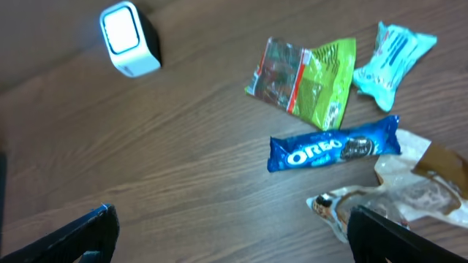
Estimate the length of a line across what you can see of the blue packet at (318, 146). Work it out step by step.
Physical span: about 17.5 cm
Edge pixels: (270, 154), (394, 134)
Apparent span = sqrt((394 - 270)^2 + (154 - 134)^2) = 126 px
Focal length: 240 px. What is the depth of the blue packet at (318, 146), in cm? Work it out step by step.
Distance = focal length * physical span / apparent span = 240 * 17.5 / 126 = 33.3 cm
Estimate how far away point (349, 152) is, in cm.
34.2
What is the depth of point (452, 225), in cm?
31.5
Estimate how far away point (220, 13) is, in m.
0.50
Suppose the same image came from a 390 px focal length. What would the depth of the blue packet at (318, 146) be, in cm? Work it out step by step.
Distance = focal length * physical span / apparent span = 390 * 17.5 / 126 = 54.2 cm
